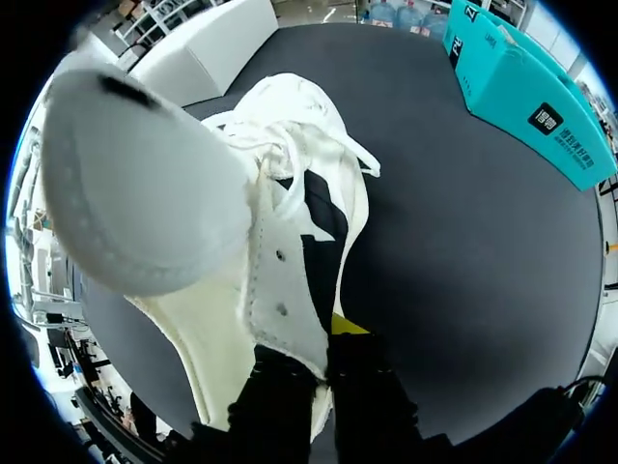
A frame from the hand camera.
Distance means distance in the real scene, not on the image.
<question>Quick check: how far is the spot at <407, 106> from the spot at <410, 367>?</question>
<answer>Straight line: 0.321 meters.</answer>
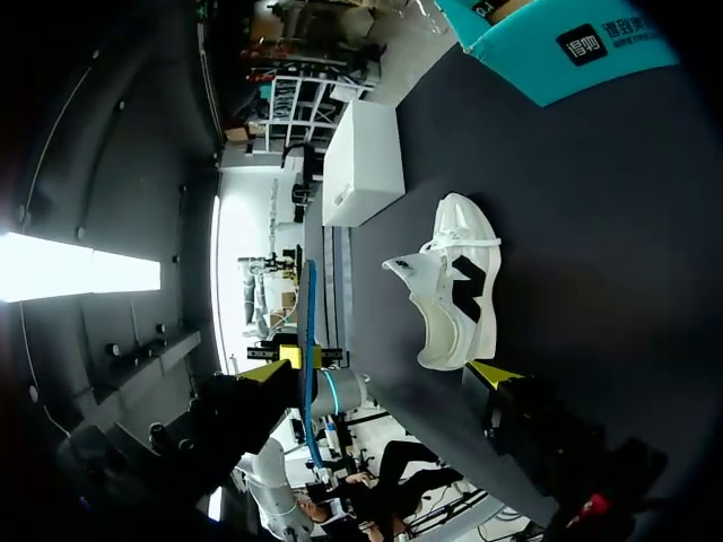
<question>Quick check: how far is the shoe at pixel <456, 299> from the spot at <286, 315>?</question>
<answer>Straight line: 4.371 meters.</answer>
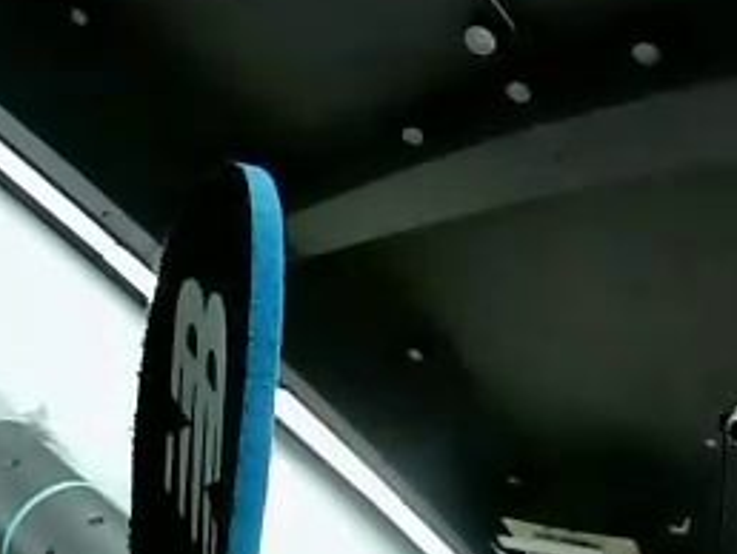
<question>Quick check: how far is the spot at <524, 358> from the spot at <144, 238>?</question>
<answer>Straight line: 2.147 meters.</answer>
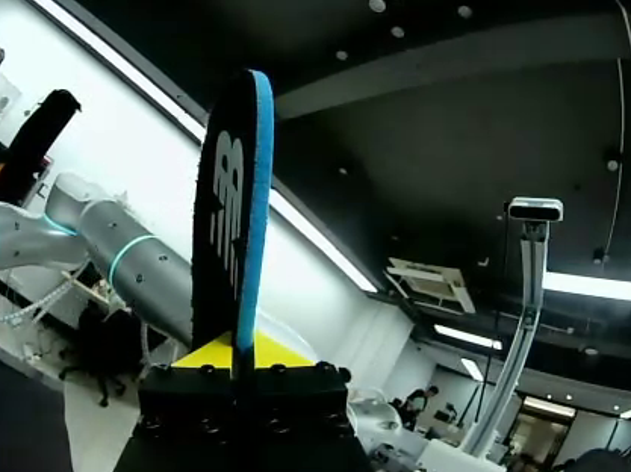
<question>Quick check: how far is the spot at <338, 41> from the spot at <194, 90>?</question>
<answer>Straight line: 1.474 meters.</answer>
